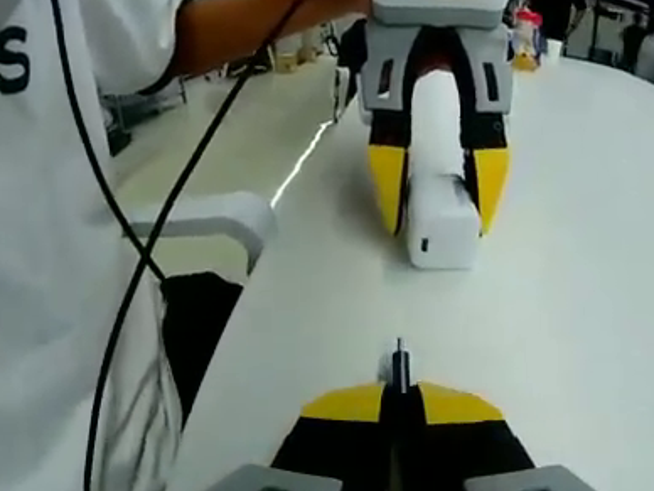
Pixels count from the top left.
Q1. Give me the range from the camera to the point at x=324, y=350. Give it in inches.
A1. The distance between the lens and the point at x=324, y=350 is 6.1in.

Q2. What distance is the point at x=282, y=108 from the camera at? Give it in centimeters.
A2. The camera is separated from the point at x=282, y=108 by 322.7cm.

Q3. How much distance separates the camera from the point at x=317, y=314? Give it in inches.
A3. The point at x=317, y=314 has a depth from the camera of 6.8in.

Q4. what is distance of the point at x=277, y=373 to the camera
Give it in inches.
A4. The camera sees the point at x=277, y=373 at a depth of 5.8in.

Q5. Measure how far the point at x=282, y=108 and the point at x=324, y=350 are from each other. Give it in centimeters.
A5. As the crow flies, the point at x=282, y=108 to the point at x=324, y=350 is 338.2cm.

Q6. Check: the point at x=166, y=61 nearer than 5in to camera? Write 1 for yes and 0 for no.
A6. 0

